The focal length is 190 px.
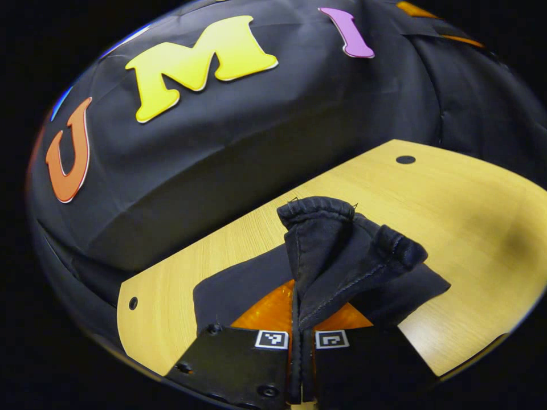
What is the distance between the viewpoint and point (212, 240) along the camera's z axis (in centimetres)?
41.7

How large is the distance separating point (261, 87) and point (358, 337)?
505 mm

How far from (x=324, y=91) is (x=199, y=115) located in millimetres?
337

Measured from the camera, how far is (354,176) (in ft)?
1.372

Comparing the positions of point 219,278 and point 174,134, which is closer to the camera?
point 219,278

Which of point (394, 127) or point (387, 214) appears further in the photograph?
point (394, 127)

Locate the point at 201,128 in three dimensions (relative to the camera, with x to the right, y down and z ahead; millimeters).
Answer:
(-175, -197, 368)

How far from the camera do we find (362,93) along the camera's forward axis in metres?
0.428

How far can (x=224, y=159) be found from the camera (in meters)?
0.417

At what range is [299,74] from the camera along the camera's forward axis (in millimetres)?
363

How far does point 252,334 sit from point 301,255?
0.232ft

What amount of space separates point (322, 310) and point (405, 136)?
79.2cm

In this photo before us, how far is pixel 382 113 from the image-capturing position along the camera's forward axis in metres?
0.478

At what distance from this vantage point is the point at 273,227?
0.370 meters

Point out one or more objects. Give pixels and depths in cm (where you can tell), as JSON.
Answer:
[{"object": "wooden table", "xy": [454, 205], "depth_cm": 20.1}, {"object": "dark jeans", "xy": [341, 245]}]

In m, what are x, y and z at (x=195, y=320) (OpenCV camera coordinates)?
(-0.138, 0.207, 0.221)

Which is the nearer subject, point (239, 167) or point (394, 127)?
point (239, 167)

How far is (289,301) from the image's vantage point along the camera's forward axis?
4.11 inches
